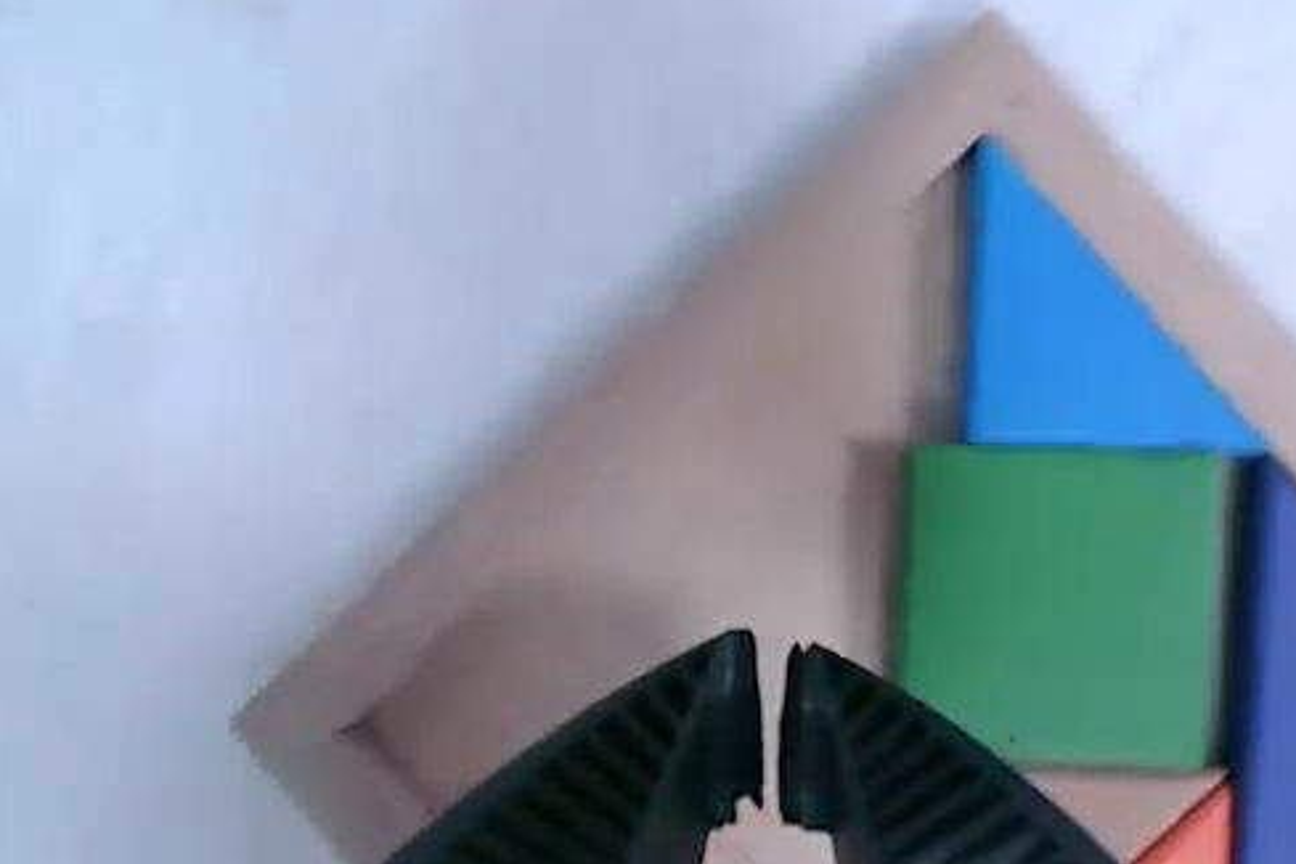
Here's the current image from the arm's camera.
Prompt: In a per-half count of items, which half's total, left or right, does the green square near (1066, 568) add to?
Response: right

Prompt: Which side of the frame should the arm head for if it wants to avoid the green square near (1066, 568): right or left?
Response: left

